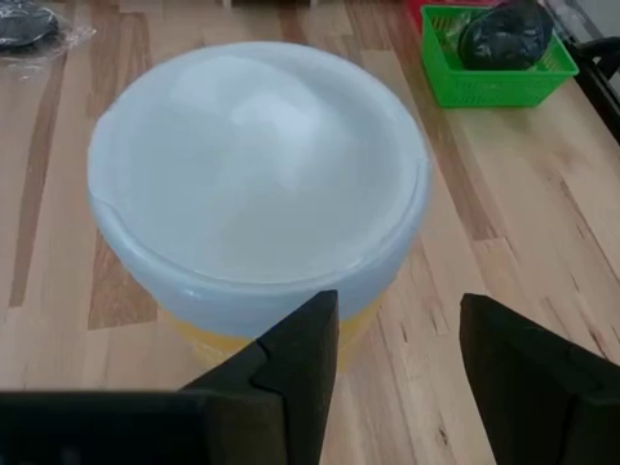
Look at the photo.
How far to go forward till I'm level with the white cup?
approx. 2.8 centimetres
Report the white cup's offset above or below the gripper's aim line in the gripper's frame.
up by 2.6 centimetres
What side-to-side motion aligns the claw with the white cup?
left by 4.2 centimetres
